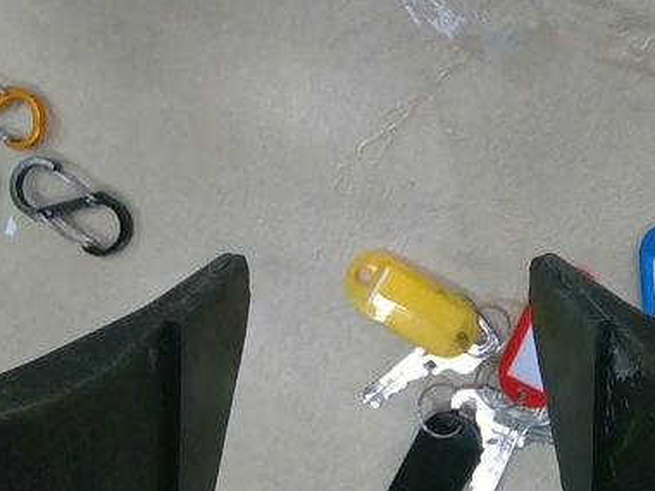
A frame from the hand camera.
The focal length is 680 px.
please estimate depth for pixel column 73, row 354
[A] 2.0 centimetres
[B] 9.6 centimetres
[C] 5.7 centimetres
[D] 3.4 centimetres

B

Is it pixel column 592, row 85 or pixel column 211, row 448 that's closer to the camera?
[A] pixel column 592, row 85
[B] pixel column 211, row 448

B

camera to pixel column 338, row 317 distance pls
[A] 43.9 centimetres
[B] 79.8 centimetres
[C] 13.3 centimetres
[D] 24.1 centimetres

D

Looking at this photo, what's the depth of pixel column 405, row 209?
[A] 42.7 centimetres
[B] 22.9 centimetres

B

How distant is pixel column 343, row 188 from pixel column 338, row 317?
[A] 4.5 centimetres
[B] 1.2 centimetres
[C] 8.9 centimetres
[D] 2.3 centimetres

A

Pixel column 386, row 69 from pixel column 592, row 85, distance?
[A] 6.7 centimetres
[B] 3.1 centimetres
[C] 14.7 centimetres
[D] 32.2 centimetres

A

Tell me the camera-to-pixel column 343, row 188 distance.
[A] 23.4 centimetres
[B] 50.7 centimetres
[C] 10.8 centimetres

A

